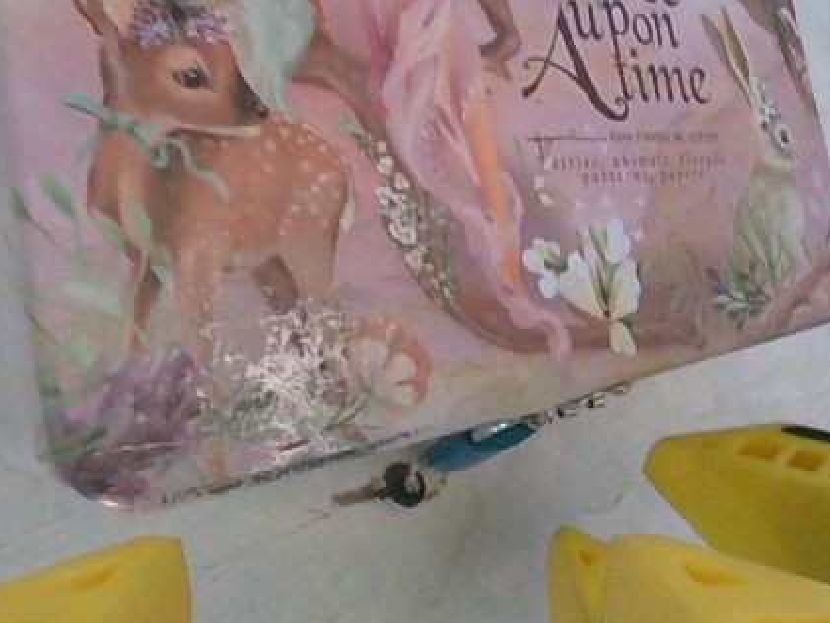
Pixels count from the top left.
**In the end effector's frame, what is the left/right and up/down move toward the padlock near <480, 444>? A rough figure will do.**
Right: 3 cm and down: 7 cm

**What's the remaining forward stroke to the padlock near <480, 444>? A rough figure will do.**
Approx. 12 cm

